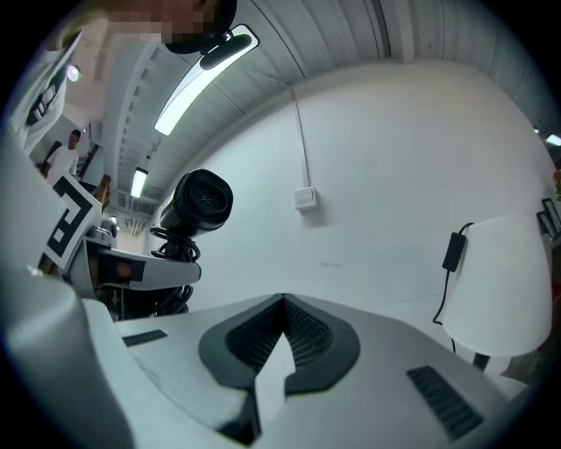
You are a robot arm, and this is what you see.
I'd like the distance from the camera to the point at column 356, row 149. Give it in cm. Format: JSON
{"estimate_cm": 47.8}
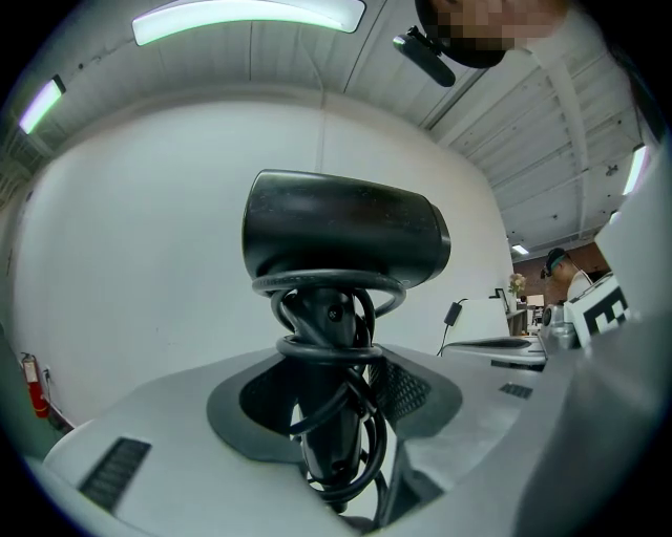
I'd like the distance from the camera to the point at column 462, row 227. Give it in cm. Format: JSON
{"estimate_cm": 85.8}
